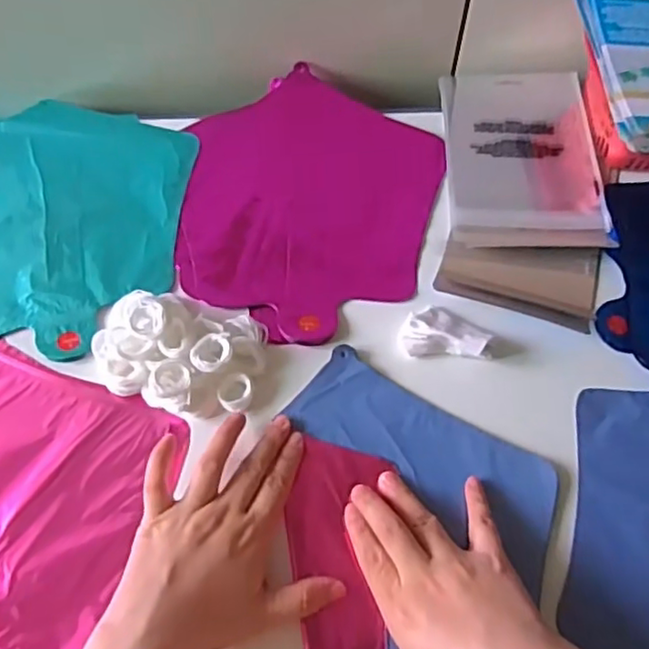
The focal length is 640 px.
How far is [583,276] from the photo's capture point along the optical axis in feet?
1.61

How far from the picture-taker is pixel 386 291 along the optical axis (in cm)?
48.5

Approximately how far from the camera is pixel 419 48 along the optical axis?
69.8 cm

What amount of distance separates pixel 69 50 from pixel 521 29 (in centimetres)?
52.0

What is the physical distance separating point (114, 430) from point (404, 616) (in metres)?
0.22

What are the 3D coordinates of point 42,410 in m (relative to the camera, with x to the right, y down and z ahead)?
(-0.193, 0.059, 0.438)

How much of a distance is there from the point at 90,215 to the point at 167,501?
0.829 ft

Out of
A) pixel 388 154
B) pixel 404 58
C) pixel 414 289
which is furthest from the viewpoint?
pixel 404 58

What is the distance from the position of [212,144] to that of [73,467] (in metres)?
0.29

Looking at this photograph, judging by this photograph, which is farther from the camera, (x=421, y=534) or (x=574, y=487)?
(x=574, y=487)

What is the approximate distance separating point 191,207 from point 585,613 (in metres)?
0.40

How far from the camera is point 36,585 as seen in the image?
387mm

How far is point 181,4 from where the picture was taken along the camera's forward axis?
694mm

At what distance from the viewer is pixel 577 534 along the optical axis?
0.40 m

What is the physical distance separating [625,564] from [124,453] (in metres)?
0.32

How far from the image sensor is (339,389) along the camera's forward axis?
0.44m

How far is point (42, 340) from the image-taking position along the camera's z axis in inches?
18.26

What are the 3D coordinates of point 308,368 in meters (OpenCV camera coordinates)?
(-0.011, 0.031, 0.454)

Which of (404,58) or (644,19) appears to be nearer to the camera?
(644,19)

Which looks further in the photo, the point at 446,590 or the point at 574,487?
the point at 574,487

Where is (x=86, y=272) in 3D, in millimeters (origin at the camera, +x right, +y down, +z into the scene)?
(-182, -40, 492)

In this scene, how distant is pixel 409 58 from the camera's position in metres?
0.70

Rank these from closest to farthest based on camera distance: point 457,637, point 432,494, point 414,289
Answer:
point 457,637 → point 432,494 → point 414,289
